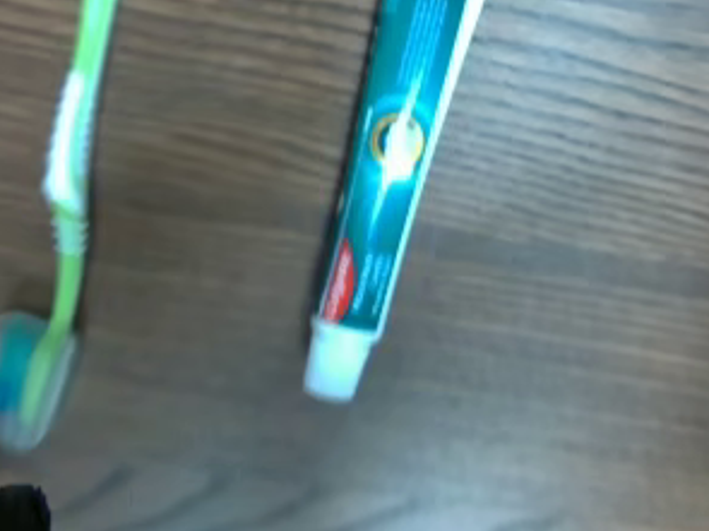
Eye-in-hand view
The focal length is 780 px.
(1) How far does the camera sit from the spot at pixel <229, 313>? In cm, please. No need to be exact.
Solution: 25
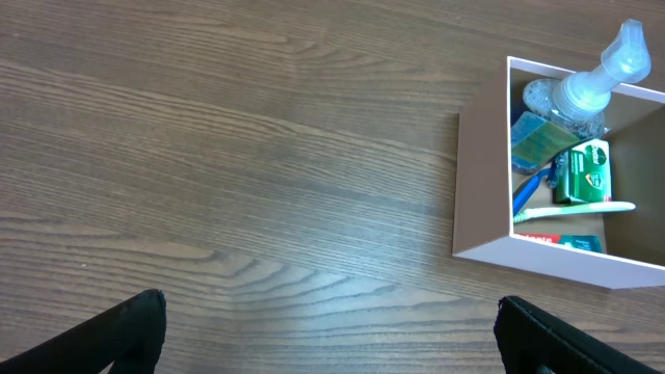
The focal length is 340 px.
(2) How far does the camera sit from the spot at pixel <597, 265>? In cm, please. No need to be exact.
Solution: 29
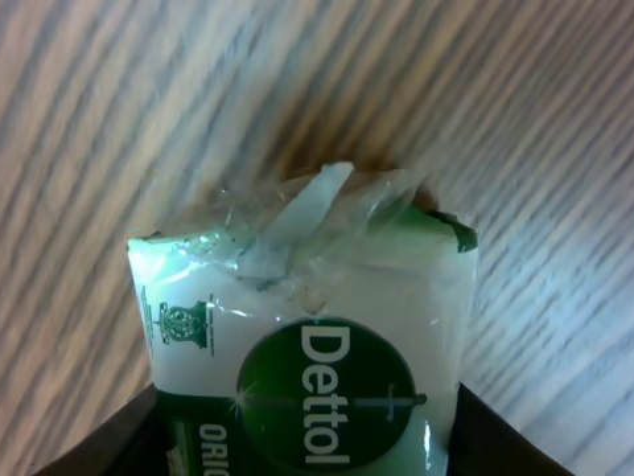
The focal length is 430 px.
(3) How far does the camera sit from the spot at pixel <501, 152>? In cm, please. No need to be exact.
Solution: 8
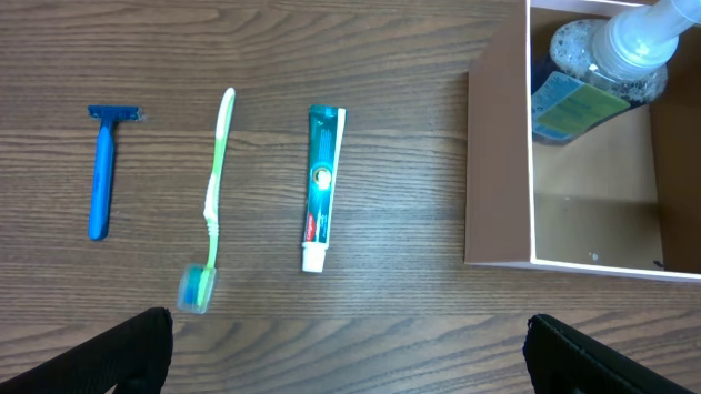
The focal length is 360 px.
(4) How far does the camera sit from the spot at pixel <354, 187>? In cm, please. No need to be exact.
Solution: 32
